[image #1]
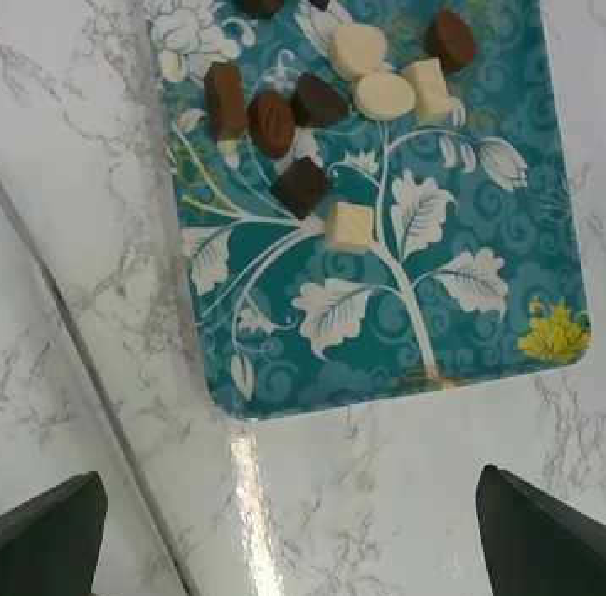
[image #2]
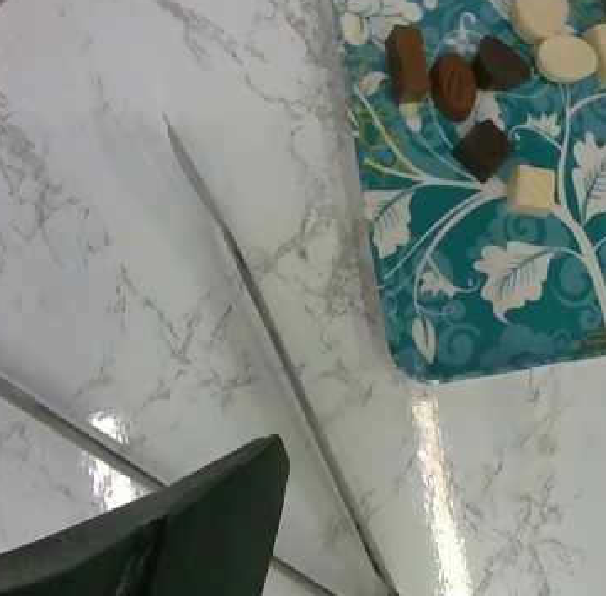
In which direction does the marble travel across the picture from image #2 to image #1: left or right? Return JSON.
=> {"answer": "left"}
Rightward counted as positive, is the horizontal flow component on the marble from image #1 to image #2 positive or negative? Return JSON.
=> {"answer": "positive"}
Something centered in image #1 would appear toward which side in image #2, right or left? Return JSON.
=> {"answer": "right"}
